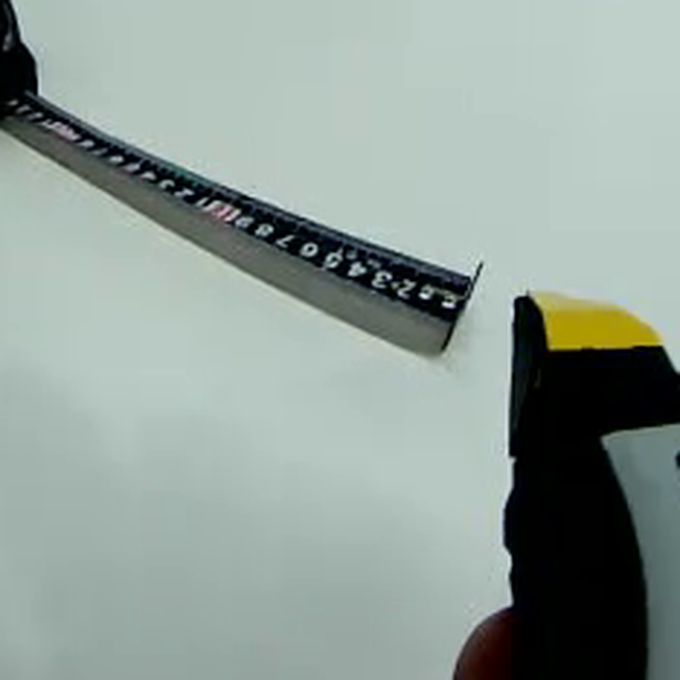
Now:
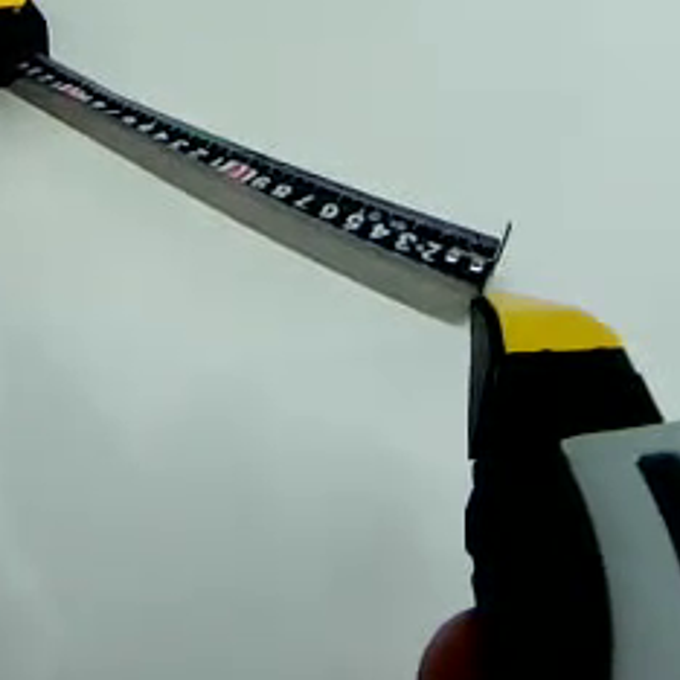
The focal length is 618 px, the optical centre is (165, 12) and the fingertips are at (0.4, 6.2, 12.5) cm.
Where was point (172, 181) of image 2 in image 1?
[159, 221]
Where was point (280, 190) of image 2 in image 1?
[262, 229]
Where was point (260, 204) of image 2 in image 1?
[243, 244]
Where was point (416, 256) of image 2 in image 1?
[392, 294]
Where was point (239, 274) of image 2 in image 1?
[223, 311]
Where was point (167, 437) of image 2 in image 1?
[155, 464]
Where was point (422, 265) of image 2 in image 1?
[398, 302]
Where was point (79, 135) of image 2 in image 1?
[68, 173]
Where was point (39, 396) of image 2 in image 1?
[28, 422]
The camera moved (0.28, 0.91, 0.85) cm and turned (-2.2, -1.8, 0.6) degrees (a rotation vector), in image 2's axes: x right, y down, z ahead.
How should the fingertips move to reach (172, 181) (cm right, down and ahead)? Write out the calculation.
In image 1: (159, 221)
Lens distortion: too large to triangulate
Estimated depth ≈ 24.0 cm
Right of the camera = (x - centre x) × depth / focal length = (172 - 165) × 24.0 / 618 = 0.3 cm
Down from the camera = (y - centre y) × depth / focal length = (181 - 12) × 24.0 / 618 = 6.6 cm
Offset = (right, down, depth) - fingertips = (0.3, 6.6, 24.0) - (0.4, 6.2, 12.5) = (-0.1, 0.4, 11.5) cm
Between the fingers? no
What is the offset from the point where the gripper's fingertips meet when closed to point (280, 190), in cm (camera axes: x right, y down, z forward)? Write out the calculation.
In image 1: (262, 229)
Lens distortion: too large to triangulate
Estimated depth ≈ 21.6 cm
Right of the camera ≈ 4.2 cm
Down from the camera ≈ 6.5 cm
Offset = (right, down, depth) - fingertips = (4.2, 6.5, 21.6) - (0.4, 6.2, 12.5) = (3.8, 0.3, 9.1) cm
Between the fingers? no
